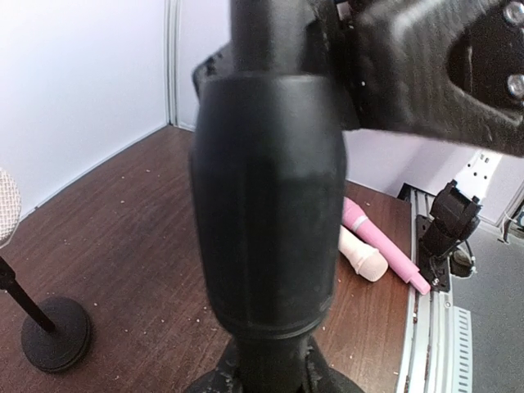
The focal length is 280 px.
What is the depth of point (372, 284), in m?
0.407
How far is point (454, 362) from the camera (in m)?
0.297
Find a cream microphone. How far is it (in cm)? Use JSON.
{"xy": [368, 262], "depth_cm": 39.2}
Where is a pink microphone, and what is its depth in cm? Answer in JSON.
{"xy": [355, 220], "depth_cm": 47.5}
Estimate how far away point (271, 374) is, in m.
0.062
